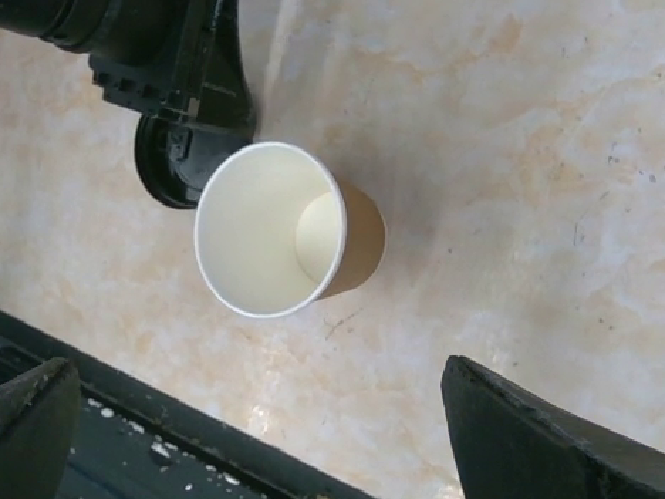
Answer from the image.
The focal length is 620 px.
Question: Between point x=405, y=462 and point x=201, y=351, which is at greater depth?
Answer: point x=201, y=351

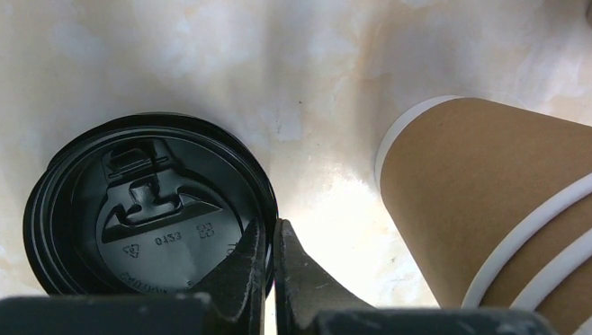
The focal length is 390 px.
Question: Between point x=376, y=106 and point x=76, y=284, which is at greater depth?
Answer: point x=376, y=106

